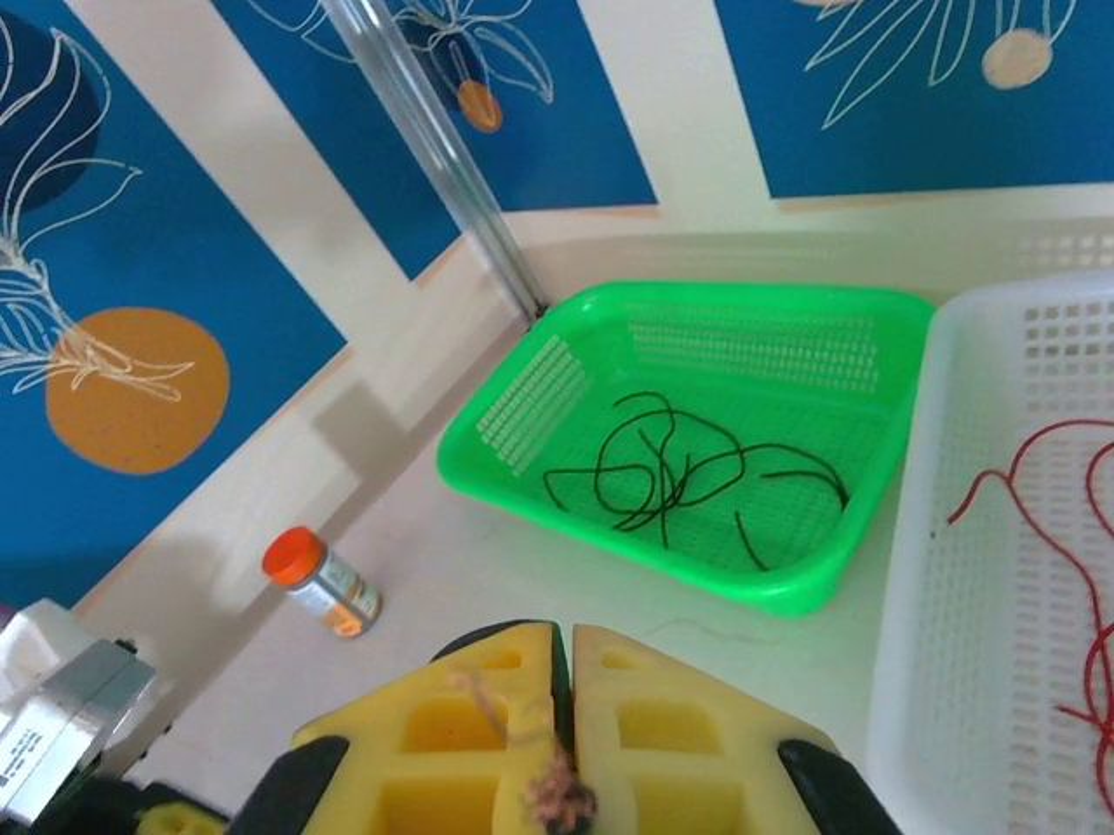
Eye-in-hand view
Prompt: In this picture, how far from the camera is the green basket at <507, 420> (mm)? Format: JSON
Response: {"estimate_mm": 653}

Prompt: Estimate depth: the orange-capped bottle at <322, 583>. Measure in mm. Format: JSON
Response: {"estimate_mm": 590}

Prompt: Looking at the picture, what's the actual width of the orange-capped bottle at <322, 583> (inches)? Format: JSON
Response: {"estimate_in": 1.9}

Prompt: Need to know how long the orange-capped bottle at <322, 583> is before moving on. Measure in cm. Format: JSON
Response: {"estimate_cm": 11.7}

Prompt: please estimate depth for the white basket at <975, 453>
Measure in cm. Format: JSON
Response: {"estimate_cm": 42.1}

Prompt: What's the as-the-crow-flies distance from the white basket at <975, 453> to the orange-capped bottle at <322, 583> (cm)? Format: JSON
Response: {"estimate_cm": 50.6}

